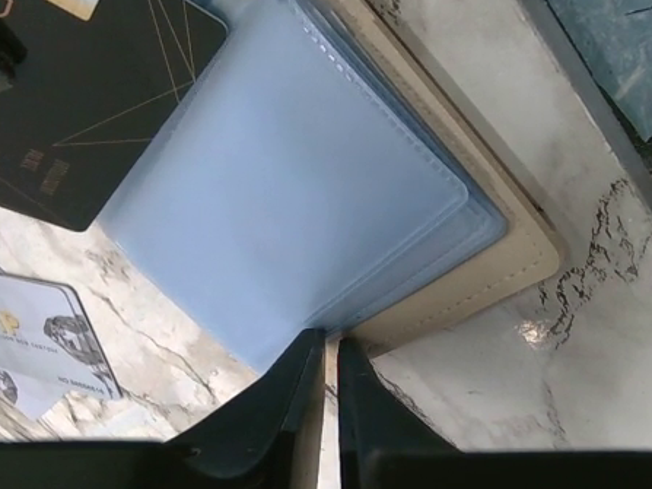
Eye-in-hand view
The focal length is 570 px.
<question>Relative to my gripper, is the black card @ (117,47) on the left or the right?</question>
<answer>left</answer>
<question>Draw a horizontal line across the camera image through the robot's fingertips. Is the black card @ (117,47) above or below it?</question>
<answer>above</answer>
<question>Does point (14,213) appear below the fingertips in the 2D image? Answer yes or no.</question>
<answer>no</answer>
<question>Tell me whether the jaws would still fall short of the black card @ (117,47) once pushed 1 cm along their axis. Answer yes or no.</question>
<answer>yes</answer>
